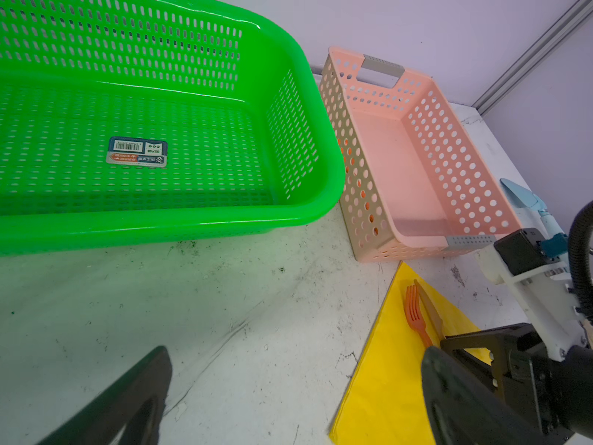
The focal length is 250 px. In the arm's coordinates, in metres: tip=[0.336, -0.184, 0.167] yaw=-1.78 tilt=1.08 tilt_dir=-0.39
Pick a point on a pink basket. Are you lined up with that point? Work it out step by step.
Pink basket: at (422, 201)
Where the gripper would land if lowered vertically: (240, 383)
Offset right in the picture ≈ 0.256 m
Offset up in the picture ≈ 0.231 m
Picture right, in the arm's axes = (cos(yaw), sin(yaw)) = (cos(-1.78), sin(-1.78)) = (-0.208, -0.978)
Picture up, in the arm's axes = (-sin(yaw), cos(yaw)) = (0.978, -0.208)
Move = offset right × picture right + offset up × picture up = 0.256 × (-0.208, -0.978) + 0.231 × (0.978, -0.208) = (0.173, -0.298) m
Goal = tip + move = (0.336, -0.184) + (0.173, -0.298) = (0.509, -0.482) m
Distance to move = √(0.173² + (-0.298)²) = 0.345 m
Lined up (within 0.02 m)? 0.345 ≥ 0.02, so no
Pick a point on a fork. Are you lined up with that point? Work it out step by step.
Fork: at (412, 311)
Where the gripper would land if lowered vertically: (240, 383)
Offset right in the picture ≈ 0.192 m
Offset up in the picture ≈ 0.068 m
Picture right, in the arm's axes = (cos(yaw), sin(yaw)) = (cos(-1.78), sin(-1.78)) = (-0.208, -0.978)
Picture up, in the arm's axes = (-sin(yaw), cos(yaw)) = (0.978, -0.208)
Move = offset right × picture right + offset up × picture up = 0.192 × (-0.208, -0.978) + 0.068 × (0.978, -0.208) = (0.027, -0.202) m
Goal = tip + move = (0.336, -0.184) + (0.027, -0.202) = (0.363, -0.386) m
Distance to move = √(0.027² + (-0.202)²) = 0.204 m
Lined up (within 0.02 m)? 0.204 ≥ 0.02, so no
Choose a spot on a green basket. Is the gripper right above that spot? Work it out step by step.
Green basket: at (71, 73)
Where the gripper would land if lowered vertically: (240, 383)
Offset right in the picture ≈ -0.221 m
Offset up in the picture ≈ 0.270 m
Picture right, in the arm's axes = (cos(yaw), sin(yaw)) = (cos(-1.78), sin(-1.78)) = (-0.208, -0.978)
Picture up, in the arm's axes = (-sin(yaw), cos(yaw)) = (0.978, -0.208)
Move = offset right × picture right + offset up × picture up = -0.221 × (-0.208, -0.978) + 0.270 × (0.978, -0.208) = (0.310, 0.160) m
Goal = tip + move = (0.336, -0.184) + (0.310, 0.160) = (0.646, -0.024) m
Distance to move = √(0.310² + 0.160²) = 0.349 m
Lined up (within 0.02 m)? 0.349 ≥ 0.02, so no
